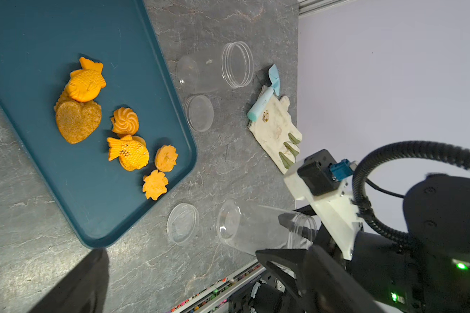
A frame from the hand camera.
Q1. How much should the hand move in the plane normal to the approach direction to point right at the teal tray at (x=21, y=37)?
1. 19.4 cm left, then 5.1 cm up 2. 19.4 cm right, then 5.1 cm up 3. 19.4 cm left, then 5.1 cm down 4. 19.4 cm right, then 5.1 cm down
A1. 1

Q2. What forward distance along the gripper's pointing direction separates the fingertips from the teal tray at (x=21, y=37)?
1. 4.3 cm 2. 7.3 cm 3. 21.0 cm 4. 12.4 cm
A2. 3

